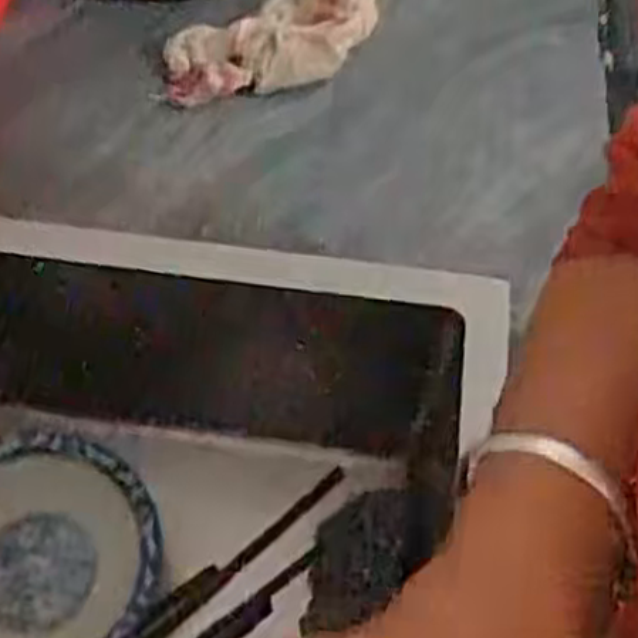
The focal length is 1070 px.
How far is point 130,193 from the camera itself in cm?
64.0

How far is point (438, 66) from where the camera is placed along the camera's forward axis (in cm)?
67.5

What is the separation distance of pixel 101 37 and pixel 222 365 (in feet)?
0.726

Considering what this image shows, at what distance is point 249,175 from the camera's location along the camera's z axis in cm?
65.3

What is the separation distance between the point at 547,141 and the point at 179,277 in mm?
236

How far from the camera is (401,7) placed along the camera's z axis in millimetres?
728

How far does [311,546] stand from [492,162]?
0.910ft

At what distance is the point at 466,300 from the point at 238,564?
250 millimetres

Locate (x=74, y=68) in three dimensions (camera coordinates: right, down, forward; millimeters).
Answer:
(-153, -156, 648)

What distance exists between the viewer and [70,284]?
0.626 meters

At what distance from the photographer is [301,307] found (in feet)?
2.022

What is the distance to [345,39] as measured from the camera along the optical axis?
683 millimetres

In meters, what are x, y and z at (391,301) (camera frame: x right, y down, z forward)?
(0.041, -0.010, 0.610)

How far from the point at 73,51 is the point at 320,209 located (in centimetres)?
18.5

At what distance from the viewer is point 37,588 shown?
69.4 cm

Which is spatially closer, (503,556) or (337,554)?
(503,556)

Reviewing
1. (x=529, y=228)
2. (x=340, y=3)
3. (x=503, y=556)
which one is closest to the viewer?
(x=503, y=556)

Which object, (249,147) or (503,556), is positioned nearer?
(503,556)

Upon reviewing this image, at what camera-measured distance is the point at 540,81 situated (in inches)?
26.37

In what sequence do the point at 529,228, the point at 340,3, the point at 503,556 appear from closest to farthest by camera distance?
the point at 503,556 < the point at 529,228 < the point at 340,3

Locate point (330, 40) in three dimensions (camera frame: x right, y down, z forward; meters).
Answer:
(0.008, -0.181, 0.680)

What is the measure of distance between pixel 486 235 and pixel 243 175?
0.152 m
